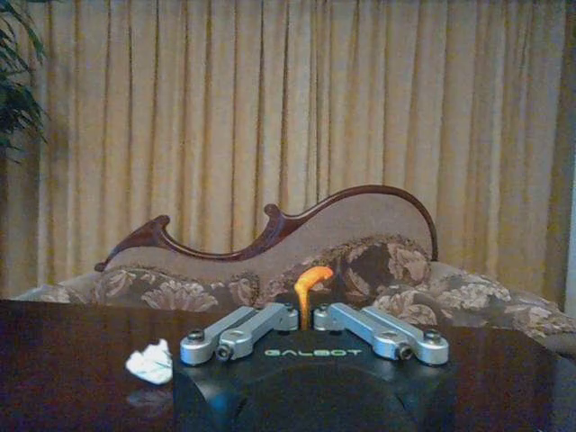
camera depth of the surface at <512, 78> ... 84.8 in
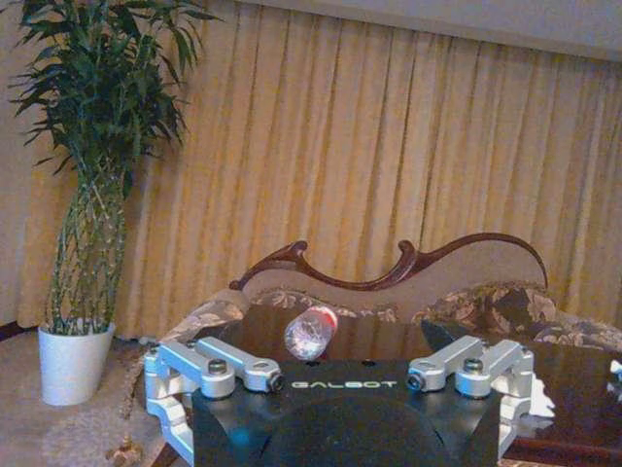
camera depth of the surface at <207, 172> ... 99.2 in
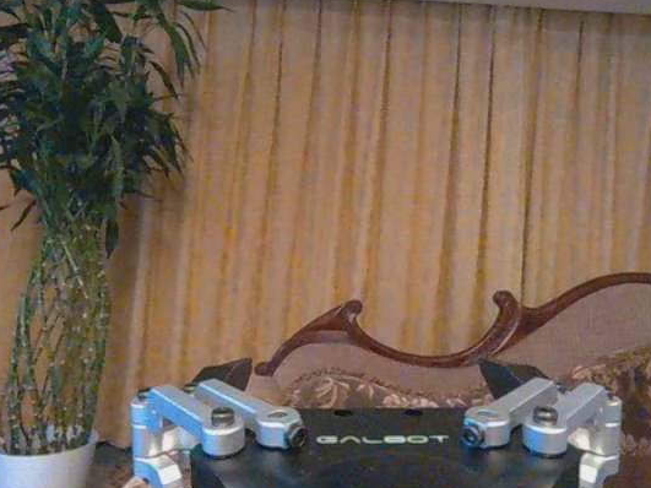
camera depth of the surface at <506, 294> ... 69.6 in
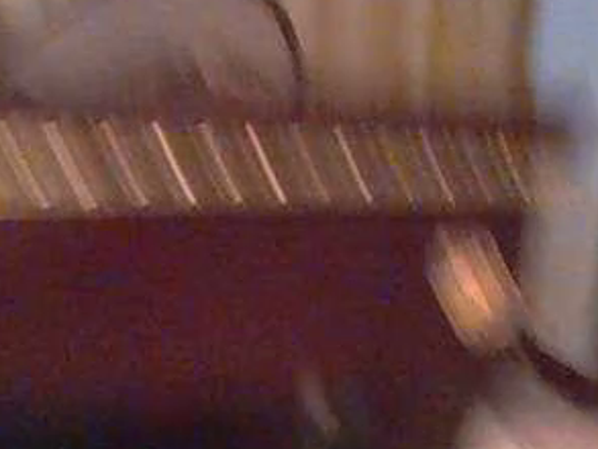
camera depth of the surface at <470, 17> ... 85.1 in
